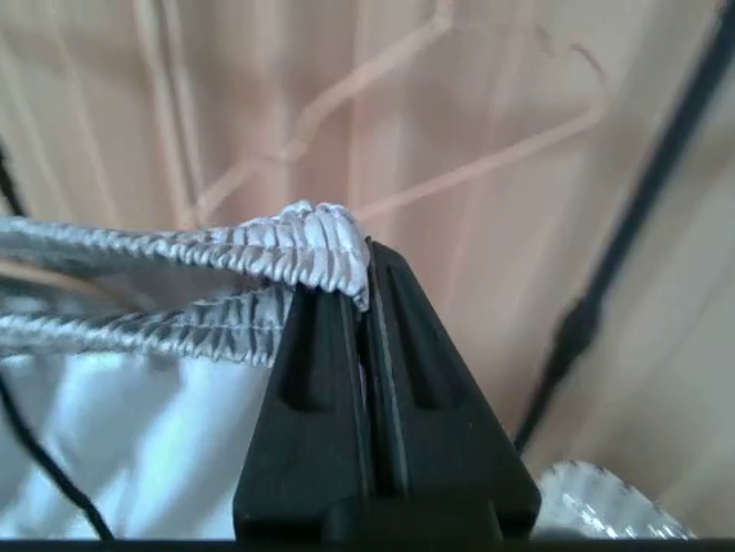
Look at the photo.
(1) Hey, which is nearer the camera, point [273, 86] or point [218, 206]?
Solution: point [273, 86]
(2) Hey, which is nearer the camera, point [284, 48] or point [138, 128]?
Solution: point [284, 48]
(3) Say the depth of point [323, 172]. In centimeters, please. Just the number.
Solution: 73.1
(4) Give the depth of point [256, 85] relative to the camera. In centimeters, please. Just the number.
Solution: 65.5
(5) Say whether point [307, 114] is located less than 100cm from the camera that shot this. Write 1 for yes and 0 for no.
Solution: 1
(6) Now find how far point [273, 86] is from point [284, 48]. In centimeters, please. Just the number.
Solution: 5.5
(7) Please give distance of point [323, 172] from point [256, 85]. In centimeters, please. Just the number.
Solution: 15.4
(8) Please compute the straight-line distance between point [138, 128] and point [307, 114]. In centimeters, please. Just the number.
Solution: 28.5
